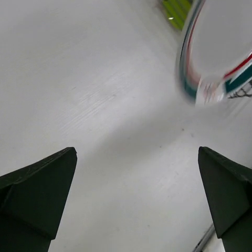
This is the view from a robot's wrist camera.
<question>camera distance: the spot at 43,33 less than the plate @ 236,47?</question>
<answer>No.</answer>
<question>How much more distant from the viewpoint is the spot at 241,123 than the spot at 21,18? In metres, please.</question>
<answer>Approx. 0.110 m.</answer>
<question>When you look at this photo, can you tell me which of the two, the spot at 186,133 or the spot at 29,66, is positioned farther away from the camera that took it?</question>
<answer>The spot at 186,133.</answer>
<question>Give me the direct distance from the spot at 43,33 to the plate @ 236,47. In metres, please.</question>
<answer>Approx. 0.352 m.</answer>
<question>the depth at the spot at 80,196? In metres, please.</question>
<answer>Approx. 0.382 m.</answer>
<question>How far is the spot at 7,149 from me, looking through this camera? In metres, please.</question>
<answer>Approx. 0.366 m.</answer>
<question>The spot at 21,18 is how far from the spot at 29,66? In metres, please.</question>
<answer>Approx. 0.096 m.</answer>
